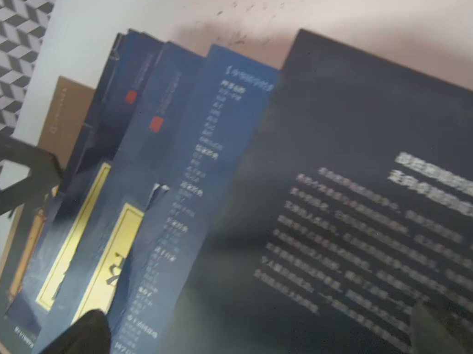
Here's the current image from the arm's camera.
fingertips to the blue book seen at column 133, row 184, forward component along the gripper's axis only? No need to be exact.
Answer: That'd be 7 cm.
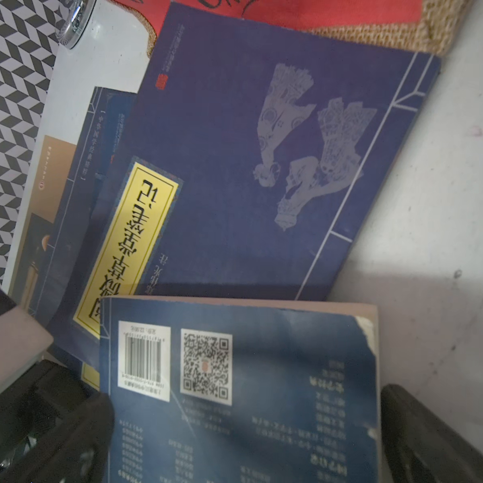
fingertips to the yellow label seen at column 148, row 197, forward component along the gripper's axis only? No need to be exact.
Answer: That'd be 8 cm.
